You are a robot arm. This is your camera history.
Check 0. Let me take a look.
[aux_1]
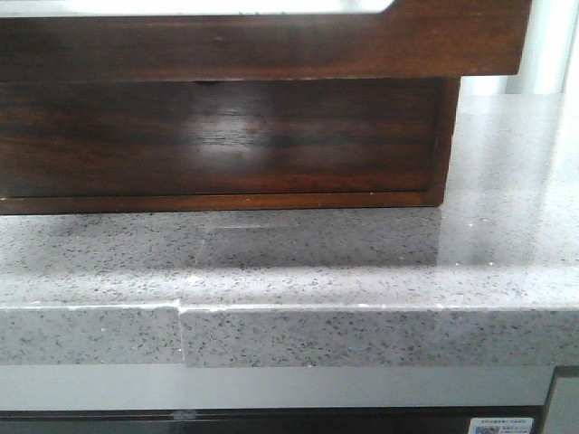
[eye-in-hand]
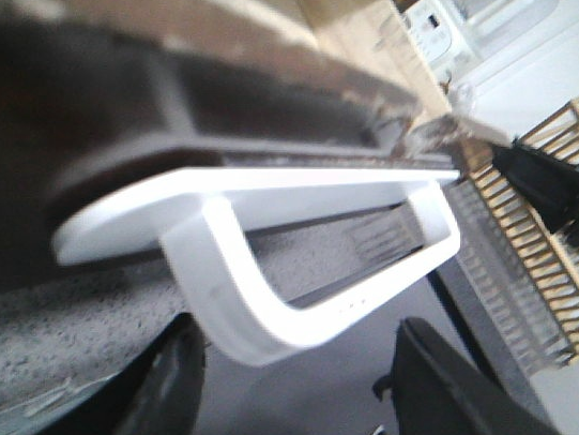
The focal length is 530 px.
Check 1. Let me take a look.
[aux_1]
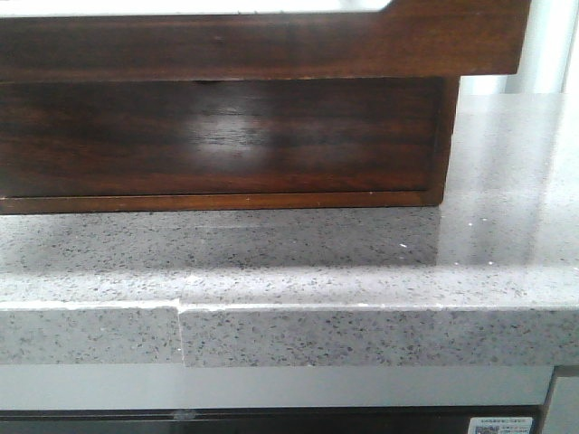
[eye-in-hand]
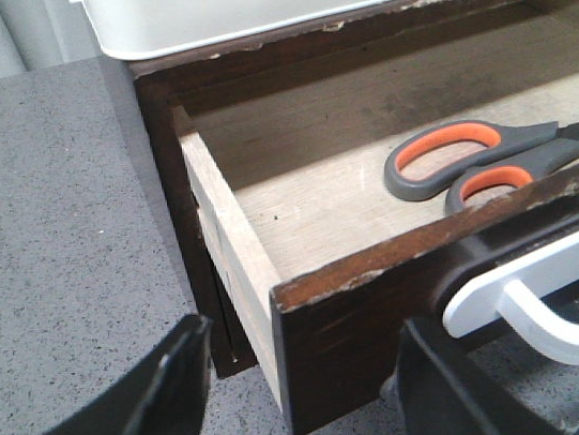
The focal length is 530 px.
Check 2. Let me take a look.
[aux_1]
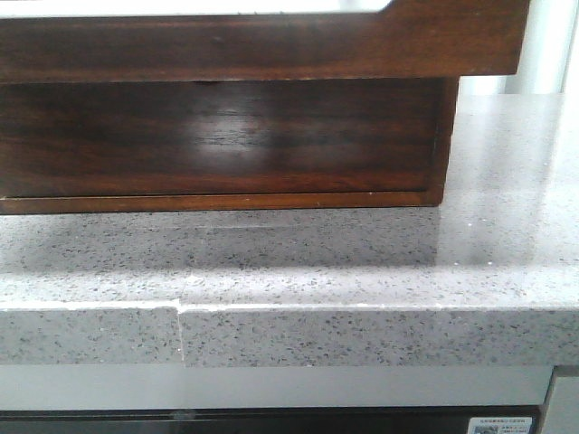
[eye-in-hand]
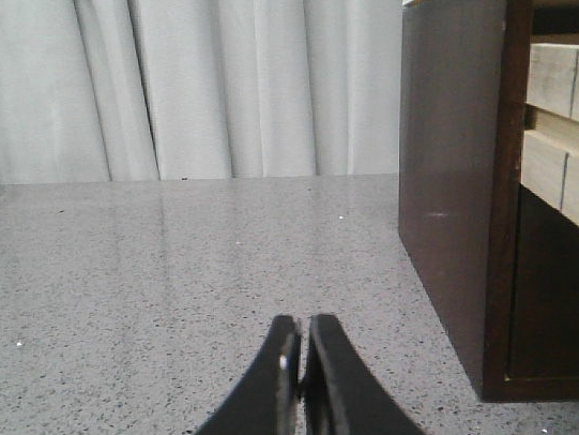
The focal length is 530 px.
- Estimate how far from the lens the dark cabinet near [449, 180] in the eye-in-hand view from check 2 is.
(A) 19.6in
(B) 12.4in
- (B)
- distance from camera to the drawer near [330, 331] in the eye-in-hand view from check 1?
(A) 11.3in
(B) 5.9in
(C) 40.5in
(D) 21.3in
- (B)
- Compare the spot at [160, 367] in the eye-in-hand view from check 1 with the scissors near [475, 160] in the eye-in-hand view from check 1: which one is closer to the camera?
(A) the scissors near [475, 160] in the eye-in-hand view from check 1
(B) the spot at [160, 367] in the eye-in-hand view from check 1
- (B)
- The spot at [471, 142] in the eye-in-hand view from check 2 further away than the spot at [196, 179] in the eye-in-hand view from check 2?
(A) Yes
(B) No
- (B)
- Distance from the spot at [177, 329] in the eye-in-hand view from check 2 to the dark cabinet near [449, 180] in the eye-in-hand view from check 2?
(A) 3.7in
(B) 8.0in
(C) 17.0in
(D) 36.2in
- (B)
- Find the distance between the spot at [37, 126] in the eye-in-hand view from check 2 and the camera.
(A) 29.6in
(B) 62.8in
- (A)
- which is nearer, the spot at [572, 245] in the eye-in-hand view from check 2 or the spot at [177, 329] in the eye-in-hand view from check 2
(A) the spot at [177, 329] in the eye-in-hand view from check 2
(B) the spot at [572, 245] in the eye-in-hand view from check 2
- (B)
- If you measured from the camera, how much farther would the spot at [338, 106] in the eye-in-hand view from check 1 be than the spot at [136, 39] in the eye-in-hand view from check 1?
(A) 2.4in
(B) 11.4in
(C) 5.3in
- (C)
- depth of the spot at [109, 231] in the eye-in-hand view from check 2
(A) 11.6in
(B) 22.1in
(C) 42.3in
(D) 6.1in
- (B)
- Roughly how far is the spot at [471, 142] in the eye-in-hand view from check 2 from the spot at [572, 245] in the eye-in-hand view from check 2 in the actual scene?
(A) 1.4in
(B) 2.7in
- (B)
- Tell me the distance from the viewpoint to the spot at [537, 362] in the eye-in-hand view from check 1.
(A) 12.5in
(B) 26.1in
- (A)
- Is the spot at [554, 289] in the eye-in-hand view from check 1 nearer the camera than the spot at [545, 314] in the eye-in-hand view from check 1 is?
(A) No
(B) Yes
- (A)
